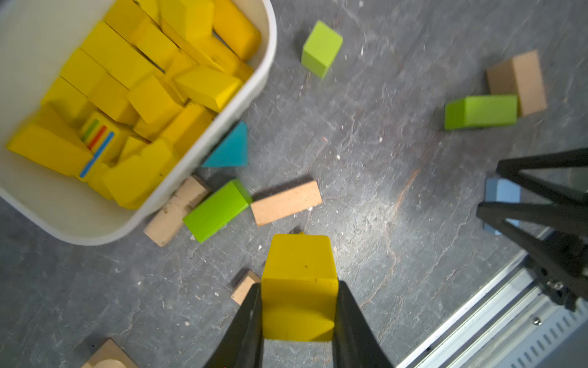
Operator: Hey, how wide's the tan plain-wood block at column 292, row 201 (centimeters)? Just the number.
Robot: 2.4
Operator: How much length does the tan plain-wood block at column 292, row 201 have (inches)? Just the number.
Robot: 2.9
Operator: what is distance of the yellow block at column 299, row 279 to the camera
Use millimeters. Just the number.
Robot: 77
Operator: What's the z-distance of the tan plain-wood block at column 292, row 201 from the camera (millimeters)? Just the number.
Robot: 218
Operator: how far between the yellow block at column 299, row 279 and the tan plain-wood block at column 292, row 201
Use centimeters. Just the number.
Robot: 14.2
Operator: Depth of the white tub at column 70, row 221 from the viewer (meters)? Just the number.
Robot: 0.167
